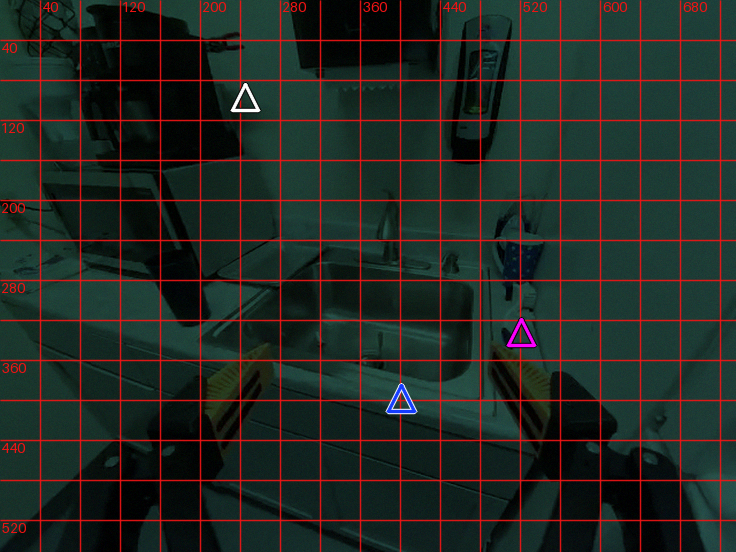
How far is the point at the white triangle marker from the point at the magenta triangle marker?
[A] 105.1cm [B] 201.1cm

[A] 105.1cm

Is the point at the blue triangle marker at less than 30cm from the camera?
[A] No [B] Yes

[A] No

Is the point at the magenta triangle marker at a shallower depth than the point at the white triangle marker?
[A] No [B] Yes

[B] Yes

